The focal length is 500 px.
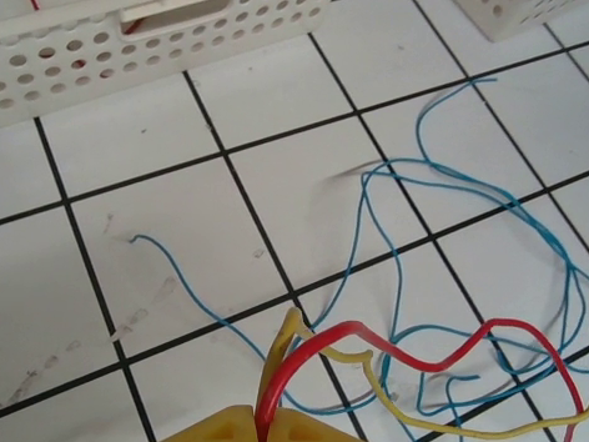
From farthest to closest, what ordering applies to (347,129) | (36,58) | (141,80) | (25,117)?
(347,129) → (141,80) → (25,117) → (36,58)

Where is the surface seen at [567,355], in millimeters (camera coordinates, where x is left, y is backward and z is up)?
(-163, -304, -81)

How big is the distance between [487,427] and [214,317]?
0.532 ft

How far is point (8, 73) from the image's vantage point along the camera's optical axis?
248mm

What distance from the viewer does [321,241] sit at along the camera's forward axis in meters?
0.300

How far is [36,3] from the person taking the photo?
32.4 centimetres

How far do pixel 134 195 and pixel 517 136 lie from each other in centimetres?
27.1

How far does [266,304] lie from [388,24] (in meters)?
0.244

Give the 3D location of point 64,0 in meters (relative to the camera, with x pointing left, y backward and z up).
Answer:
(0.156, -0.330, 0.149)

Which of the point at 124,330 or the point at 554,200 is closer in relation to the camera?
the point at 124,330

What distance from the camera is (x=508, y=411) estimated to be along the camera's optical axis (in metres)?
0.280

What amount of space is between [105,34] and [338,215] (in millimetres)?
168

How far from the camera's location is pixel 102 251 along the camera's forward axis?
0.875ft

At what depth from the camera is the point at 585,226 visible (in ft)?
1.147

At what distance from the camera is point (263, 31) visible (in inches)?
13.35

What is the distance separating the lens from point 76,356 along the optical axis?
0.240 m

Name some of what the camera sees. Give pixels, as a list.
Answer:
- yellow cable [478,432]
- red cable [437,365]
- blue cable [396,255]

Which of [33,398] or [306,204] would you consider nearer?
[33,398]
